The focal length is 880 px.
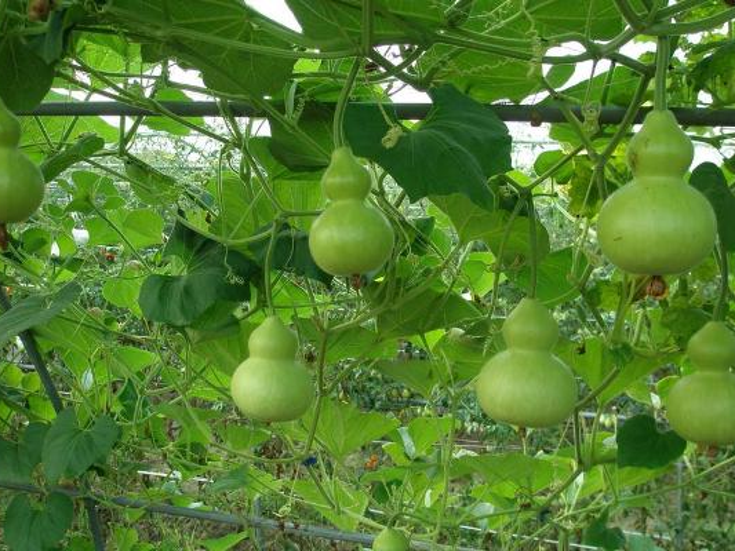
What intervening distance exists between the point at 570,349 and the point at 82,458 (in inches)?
31.8

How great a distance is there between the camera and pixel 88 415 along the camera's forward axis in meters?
1.67

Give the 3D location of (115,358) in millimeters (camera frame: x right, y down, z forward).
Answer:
(-455, 151, 1597)

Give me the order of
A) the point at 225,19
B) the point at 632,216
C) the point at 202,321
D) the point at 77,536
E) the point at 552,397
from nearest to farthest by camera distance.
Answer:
1. the point at 632,216
2. the point at 552,397
3. the point at 225,19
4. the point at 202,321
5. the point at 77,536

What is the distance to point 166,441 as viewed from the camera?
2.07m

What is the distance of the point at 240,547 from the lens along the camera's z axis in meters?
3.76

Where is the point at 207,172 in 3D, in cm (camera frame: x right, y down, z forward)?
(-27, -17, 149)

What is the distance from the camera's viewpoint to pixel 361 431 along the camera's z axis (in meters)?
1.52

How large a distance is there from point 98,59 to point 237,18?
0.50 m

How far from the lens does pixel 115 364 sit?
166cm

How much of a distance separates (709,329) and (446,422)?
33.2 inches

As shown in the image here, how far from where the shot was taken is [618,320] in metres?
0.99

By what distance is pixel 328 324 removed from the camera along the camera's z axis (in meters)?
1.24

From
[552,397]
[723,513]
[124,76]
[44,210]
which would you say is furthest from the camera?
[723,513]

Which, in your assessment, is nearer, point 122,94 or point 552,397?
point 552,397

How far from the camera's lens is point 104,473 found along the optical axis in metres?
1.86

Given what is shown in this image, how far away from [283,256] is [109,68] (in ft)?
1.40

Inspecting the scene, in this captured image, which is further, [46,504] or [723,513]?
[723,513]

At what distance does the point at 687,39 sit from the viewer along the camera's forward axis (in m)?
1.09

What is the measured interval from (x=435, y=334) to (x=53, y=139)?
29.5 inches

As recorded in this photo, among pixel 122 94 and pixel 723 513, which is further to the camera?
pixel 723 513

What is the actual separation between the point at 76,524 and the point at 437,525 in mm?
1776

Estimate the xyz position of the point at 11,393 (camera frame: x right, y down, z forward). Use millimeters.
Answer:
(-804, 266, 2002)
